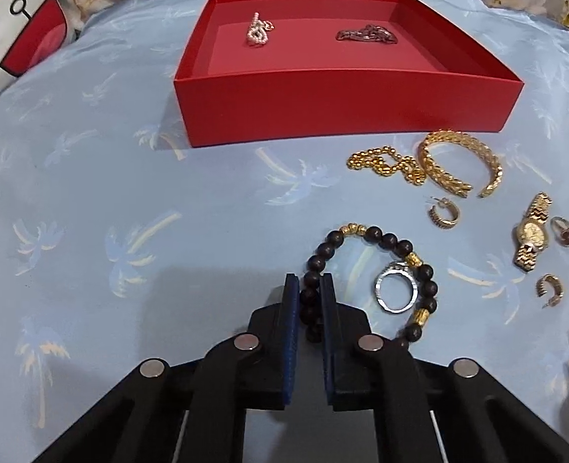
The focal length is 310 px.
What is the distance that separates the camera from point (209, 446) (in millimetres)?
48

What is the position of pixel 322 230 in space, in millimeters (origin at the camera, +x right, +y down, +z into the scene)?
(18, 0, 150)

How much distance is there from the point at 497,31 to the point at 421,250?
41.0 centimetres

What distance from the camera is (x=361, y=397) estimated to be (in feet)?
0.222

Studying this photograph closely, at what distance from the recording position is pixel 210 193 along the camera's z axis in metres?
0.164

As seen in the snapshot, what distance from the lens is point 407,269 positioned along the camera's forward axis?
0.136 m

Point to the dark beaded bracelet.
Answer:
(361, 273)

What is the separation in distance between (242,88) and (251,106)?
0.013 meters

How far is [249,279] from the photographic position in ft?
0.447

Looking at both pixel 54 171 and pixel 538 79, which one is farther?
pixel 538 79

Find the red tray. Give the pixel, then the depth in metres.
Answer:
(348, 112), 0.174 metres

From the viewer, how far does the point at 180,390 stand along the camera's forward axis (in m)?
0.070

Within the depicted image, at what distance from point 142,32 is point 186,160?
274 mm

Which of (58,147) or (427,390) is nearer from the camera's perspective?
(427,390)

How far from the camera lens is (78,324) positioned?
12.0cm

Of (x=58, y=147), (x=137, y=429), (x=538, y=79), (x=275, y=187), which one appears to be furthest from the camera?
(x=538, y=79)

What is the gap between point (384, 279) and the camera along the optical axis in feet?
0.440

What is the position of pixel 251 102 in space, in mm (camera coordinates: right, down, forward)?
(-19, -71, 161)

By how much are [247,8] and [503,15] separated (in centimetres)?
46.8
